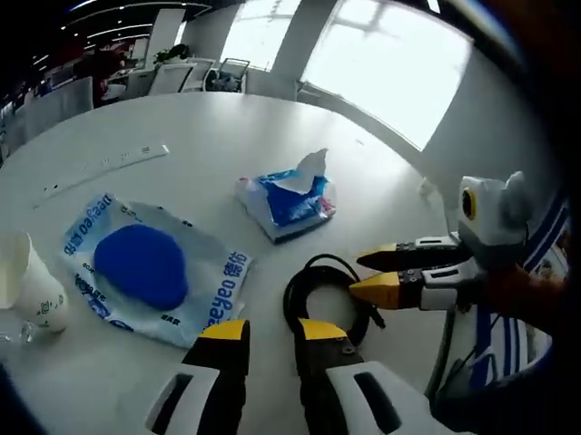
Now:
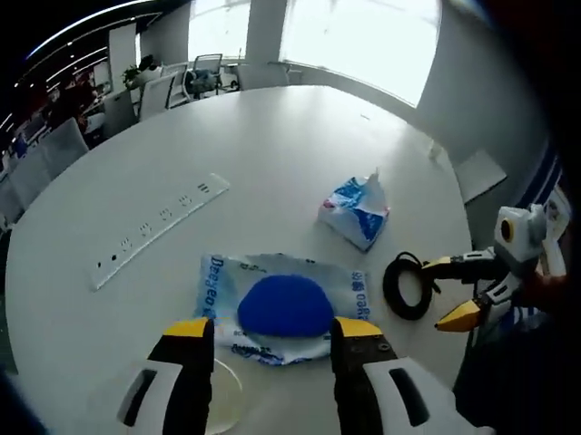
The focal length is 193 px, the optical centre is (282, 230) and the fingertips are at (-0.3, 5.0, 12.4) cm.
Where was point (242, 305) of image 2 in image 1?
[102, 243]
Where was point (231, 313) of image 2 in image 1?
[93, 246]
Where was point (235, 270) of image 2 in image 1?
[116, 211]
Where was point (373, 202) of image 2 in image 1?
[297, 181]
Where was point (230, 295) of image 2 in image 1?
[101, 231]
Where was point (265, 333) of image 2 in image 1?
[110, 280]
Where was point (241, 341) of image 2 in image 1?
[85, 274]
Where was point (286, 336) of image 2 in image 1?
[127, 293]
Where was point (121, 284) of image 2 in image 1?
[49, 206]
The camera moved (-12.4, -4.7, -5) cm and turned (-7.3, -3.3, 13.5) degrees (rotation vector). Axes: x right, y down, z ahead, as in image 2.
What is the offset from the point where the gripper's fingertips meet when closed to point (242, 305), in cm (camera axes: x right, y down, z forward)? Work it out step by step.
In image 1: (102, 243)
Lens distortion: too large to triangulate
Depth ≈ 19.9 cm
Right of the camera ≈ -4.4 cm
Down from the camera ≈ 8.4 cm
From the fingertips = (right, down, depth) - fingertips = (-4.4, 8.4, 19.9) - (-0.3, 5.0, 12.4) = (-4.1, 3.4, 7.5) cm
Between the fingers? no
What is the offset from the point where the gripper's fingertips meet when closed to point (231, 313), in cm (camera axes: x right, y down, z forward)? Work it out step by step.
In image 1: (93, 246)
Lens distortion: too large to triangulate
Depth ≈ 19.1 cm
Right of the camera ≈ -5.6 cm
Down from the camera ≈ 9.0 cm
From the fingertips = (right, down, depth) - fingertips = (-5.6, 9.0, 19.1) - (-0.3, 5.0, 12.4) = (-5.3, 4.0, 6.7) cm
Between the fingers? no
